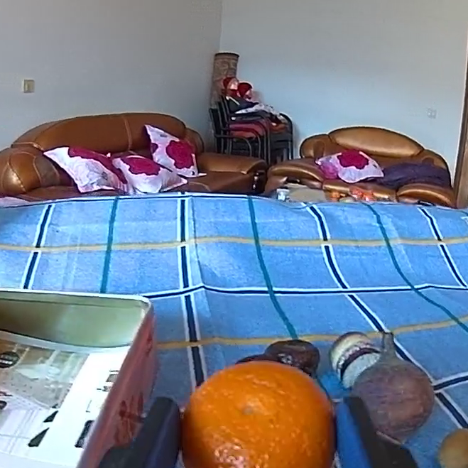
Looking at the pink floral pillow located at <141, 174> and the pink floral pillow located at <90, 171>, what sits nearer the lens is the pink floral pillow located at <90, 171>.
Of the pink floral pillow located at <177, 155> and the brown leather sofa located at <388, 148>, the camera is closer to the pink floral pillow.
